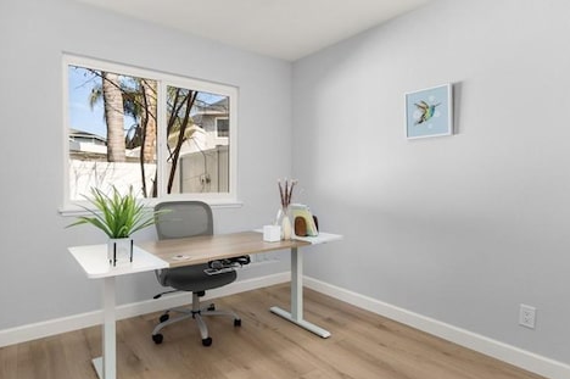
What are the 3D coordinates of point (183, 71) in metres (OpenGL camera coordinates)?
(-0.95, 1.11, -3.22)

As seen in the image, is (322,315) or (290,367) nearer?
(290,367)

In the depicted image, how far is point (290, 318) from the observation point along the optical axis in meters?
2.85

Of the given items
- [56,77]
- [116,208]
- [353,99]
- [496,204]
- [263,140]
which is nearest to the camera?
[116,208]

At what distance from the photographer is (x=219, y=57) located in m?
3.44

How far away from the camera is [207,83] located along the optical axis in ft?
11.3

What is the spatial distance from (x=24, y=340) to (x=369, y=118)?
10.4 feet

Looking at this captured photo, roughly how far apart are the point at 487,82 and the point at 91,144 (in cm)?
305

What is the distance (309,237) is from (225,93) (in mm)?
1865

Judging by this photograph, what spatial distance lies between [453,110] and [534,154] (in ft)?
2.03

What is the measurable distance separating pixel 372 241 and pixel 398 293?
48cm

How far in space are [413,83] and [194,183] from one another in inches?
87.6

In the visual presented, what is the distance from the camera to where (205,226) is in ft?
9.95

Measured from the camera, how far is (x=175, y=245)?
2.40 metres

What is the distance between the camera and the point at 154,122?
3.19 m

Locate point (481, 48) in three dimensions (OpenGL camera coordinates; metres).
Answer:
(1.35, 0.97, -2.26)

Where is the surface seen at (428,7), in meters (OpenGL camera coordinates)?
(1.12, 1.42, -2.59)

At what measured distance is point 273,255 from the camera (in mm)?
3878

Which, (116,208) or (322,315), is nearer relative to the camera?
(116,208)

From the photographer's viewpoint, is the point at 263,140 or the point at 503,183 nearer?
the point at 503,183

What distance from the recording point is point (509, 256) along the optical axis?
2161mm

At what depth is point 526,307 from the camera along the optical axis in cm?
209

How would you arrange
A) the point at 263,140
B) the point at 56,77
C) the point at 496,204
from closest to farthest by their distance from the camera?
the point at 496,204 → the point at 56,77 → the point at 263,140
